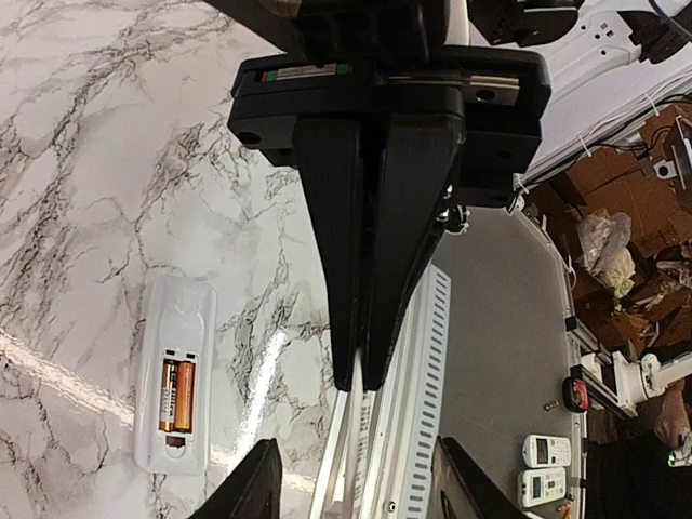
Q1. How far is the surface at column 344, row 400 away from the surface at column 510, row 31? A rough figure will do.
A1. around 29 centimetres

Q2. Taking 19 centimetres as the threshold, is the surface at column 517, row 101 beyond it from the camera? (Y/N)
A2. N

Q3. What's the as-the-crow-flies distance from the surface at column 351, row 87 to the surface at column 137, row 84? A rough figure will do.
A3. around 31 centimetres

Q4. Let me know whether the surface at column 519, row 386 is farther from the camera than 80 centimetres. (Y/N)
A4. N

